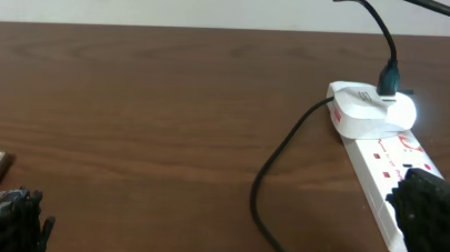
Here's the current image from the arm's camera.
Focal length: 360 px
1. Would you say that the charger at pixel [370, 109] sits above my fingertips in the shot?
Yes.
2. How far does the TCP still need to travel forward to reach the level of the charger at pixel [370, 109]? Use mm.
224 mm.
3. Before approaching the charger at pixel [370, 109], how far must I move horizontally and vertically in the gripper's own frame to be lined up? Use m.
Right: 0.153 m, then down: 0.092 m.
